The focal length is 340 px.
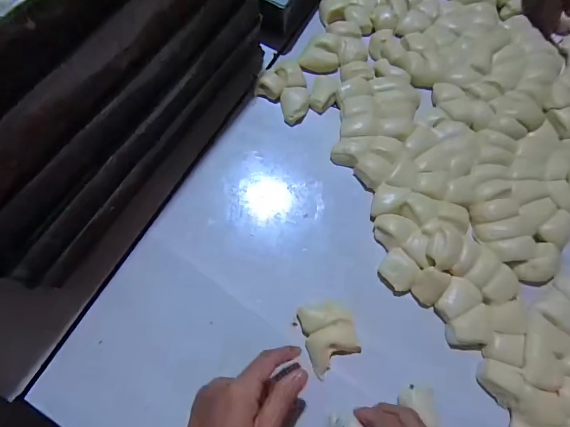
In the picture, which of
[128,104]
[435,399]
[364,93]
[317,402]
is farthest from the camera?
[364,93]

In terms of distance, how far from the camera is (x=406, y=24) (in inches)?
20.96

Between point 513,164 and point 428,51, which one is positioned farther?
point 428,51

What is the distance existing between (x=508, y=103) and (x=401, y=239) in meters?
0.24

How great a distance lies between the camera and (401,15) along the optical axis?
53.7 centimetres

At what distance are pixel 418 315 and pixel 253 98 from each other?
0.36m

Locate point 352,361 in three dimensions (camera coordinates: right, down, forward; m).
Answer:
(0.084, 0.184, 0.426)

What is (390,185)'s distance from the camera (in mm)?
432

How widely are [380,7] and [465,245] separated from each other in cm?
39.7

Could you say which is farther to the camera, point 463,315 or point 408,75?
point 408,75

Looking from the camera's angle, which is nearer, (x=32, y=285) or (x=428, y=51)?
(x=32, y=285)

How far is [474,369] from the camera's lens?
1.228 feet

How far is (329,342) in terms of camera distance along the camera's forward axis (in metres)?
0.37

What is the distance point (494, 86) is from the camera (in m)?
0.47

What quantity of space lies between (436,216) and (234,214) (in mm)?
245

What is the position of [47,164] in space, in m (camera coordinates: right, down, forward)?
(-0.210, -0.043, 0.300)

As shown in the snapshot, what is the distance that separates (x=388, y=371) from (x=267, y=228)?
225 mm

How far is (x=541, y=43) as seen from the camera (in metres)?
0.52

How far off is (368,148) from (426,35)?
0.743ft

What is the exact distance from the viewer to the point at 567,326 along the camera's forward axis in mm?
382

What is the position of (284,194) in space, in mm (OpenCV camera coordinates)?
(-1, -25, 443)

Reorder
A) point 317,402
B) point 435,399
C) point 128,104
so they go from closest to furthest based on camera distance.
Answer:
1. point 128,104
2. point 435,399
3. point 317,402

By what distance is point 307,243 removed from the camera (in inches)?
17.31
